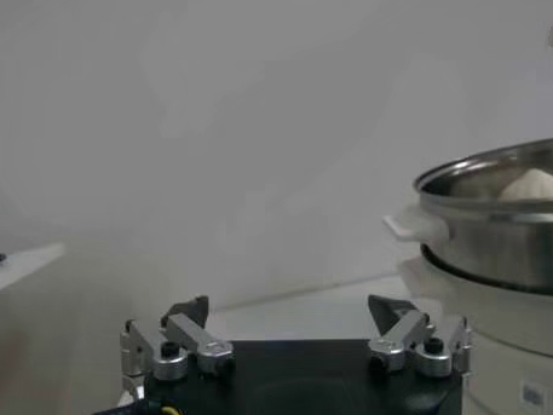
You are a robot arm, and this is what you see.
Input: How much more depth does point [335, 139] have than point [546, 313]?
Output: 0.406 metres
Input: How much more depth does point [495, 40] have than point [420, 206]?
Output: 0.264 metres
Input: How much more depth does point [23, 242] have than point [425, 263]?
Output: 0.347 metres
Input: Tell me how far into the scene point [122, 183] sits, measured from the camera.
Output: 0.724 metres
Input: how far point [495, 40] from point [23, 242]
Output: 0.927 metres
